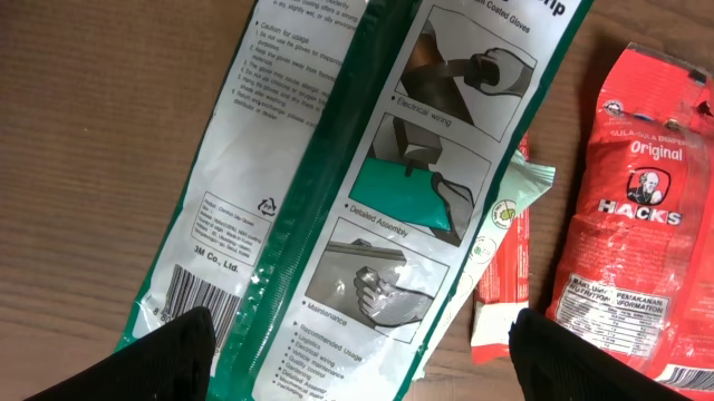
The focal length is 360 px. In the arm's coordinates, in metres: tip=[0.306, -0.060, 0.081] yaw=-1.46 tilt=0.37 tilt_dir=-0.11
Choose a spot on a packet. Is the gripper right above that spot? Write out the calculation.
Packet: at (633, 299)
Spot straight below the gripper: (346, 266)
Gap right in the picture: about 0.134 m
Gap up in the picture: about -0.018 m
Picture right, in the arm's axes = (cos(yaw), sin(yaw)) = (cos(-1.46), sin(-1.46)) = (0.111, -0.994)
Picture up, in the arm's axes = (-sin(yaw), cos(yaw)) = (0.994, 0.111)
Move = gap right * picture right + gap up * picture up = 0.134 * (0.111, -0.994) + (-0.018) * (0.994, 0.111) = (-0.003, -0.135) m
New position = tip + move = (0.306, -0.060) + (-0.003, -0.135) = (0.303, -0.195) m
Length of the move = sqrt((-0.003)^2 + (-0.135)^2) = 0.135 m
Lined up (within 0.02 m)? 0.135 >= 0.02, so no
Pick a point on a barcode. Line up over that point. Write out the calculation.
Barcode: at (192, 291)
Spot straight below the gripper: (346, 266)
Gap right in the picture: about -0.069 m
Gap up in the picture: about -0.015 m
Picture right, in the arm's axes = (cos(yaw), sin(yaw)) = (cos(-1.46), sin(-1.46)) = (0.111, -0.994)
Picture up, in the arm's axes = (-sin(yaw), cos(yaw)) = (0.994, 0.111)
Move = gap right * picture right + gap up * picture up = -0.069 * (0.111, -0.994) + (-0.015) * (0.994, 0.111) = (-0.023, 0.067) m
New position = tip + move = (0.306, -0.060) + (-0.023, 0.067) = (0.283, 0.007) m
Length of the move = sqrt((-0.023)^2 + 0.067^2) = 0.071 m
Lined up before the move (within 0.02 m)? 0.071 >= 0.02, so no
